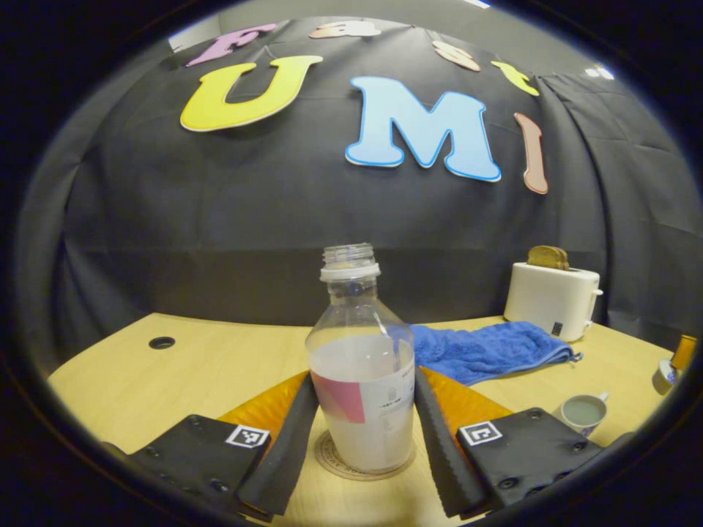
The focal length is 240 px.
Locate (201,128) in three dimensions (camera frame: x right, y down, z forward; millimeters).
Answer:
(-342, -348, 362)

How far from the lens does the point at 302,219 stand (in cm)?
43.4

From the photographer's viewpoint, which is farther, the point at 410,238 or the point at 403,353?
the point at 410,238

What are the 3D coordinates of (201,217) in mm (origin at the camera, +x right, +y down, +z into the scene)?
(-308, -108, 400)

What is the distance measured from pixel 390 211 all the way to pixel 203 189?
1.289 feet

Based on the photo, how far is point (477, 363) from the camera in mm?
301

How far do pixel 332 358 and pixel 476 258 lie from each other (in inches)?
19.75

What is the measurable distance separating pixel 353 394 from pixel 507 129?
79.3cm

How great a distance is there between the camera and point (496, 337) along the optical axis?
14.41 inches

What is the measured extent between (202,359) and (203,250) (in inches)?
9.63

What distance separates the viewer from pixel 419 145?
43.7 cm

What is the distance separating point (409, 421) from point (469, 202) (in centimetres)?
51.1

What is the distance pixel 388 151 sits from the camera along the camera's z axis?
432mm

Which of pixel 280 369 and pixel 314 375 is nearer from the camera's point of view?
pixel 314 375

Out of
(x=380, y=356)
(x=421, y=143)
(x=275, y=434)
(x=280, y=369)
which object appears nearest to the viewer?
(x=275, y=434)

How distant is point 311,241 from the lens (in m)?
0.44

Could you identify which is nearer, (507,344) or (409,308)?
(507,344)

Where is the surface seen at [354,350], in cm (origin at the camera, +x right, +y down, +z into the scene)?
(0.1, 4.5, 9.8)

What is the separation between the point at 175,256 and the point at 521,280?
798 mm

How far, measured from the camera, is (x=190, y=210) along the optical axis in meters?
0.39

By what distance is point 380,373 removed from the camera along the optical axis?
0.311ft

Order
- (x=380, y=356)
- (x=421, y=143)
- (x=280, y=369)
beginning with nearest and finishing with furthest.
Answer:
(x=380, y=356) < (x=280, y=369) < (x=421, y=143)

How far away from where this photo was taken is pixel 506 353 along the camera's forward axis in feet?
1.00
